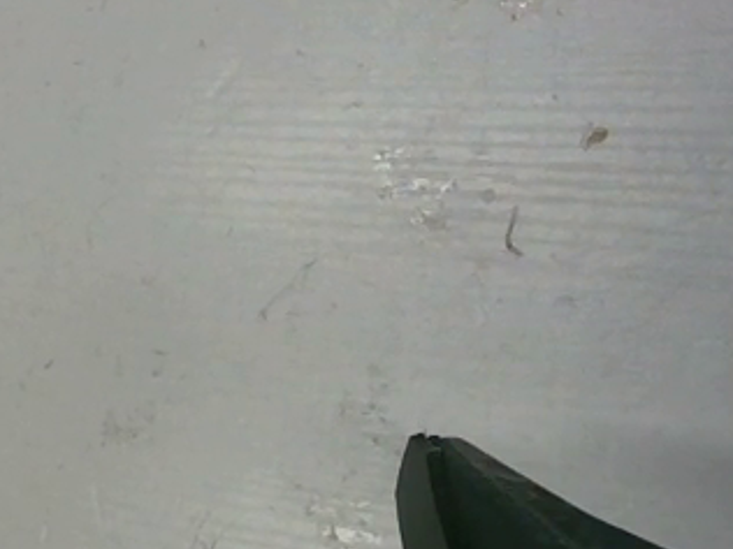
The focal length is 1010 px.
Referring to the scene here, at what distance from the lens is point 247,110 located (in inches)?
10.50

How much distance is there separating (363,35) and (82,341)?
0.12 m

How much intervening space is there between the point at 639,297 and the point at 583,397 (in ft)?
0.08

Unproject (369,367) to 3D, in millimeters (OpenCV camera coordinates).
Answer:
(0, 23, 256)

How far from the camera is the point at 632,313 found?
23.8 centimetres

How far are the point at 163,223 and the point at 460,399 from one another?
0.09 m

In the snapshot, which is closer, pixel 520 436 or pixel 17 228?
pixel 520 436

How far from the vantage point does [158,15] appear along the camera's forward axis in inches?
10.81

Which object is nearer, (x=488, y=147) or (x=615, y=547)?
(x=615, y=547)

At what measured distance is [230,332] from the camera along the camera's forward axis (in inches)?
10.56

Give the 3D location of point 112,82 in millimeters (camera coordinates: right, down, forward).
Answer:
(-72, -54, 279)

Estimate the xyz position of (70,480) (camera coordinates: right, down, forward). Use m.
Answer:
(-0.087, 0.061, 0.285)

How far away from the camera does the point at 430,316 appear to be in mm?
252

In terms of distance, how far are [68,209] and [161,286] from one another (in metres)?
0.04

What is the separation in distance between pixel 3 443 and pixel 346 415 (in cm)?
11.1

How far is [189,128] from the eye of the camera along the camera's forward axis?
0.27 meters

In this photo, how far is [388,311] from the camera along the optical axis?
10.03 inches

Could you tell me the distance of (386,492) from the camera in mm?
255

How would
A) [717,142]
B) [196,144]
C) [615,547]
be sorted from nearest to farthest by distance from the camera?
[615,547] → [717,142] → [196,144]

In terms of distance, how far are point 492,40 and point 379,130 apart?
3.3 cm

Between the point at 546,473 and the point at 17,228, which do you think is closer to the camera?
the point at 546,473

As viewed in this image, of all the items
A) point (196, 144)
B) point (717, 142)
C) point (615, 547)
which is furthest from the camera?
point (196, 144)

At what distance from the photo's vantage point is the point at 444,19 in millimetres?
250
